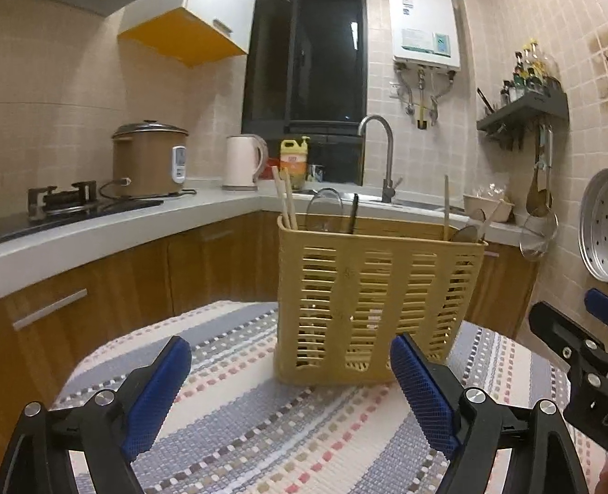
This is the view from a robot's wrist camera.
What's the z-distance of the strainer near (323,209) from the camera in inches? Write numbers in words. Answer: Ten inches
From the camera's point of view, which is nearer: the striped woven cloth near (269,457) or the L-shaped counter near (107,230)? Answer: The striped woven cloth
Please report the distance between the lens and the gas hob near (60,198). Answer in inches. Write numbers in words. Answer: Twenty inches
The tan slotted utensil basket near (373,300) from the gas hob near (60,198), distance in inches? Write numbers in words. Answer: Twenty-eight inches
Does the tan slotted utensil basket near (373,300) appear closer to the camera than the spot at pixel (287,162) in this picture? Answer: Yes
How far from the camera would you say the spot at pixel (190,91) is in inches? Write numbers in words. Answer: Fifty-one inches
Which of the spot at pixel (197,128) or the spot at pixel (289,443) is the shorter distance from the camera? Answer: The spot at pixel (289,443)
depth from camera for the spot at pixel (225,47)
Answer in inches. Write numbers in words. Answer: Forty-two inches
